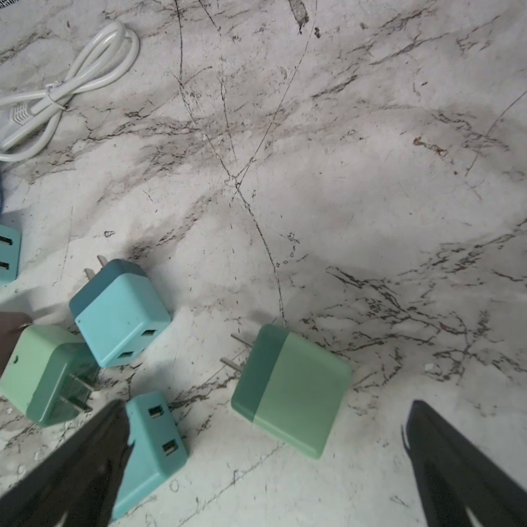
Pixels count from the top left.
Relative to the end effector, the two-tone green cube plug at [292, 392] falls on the right.
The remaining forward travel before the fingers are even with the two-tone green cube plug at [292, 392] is 1.2 in.
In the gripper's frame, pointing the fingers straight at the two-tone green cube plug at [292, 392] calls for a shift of 0.4 in to the right and 1.0 in down.
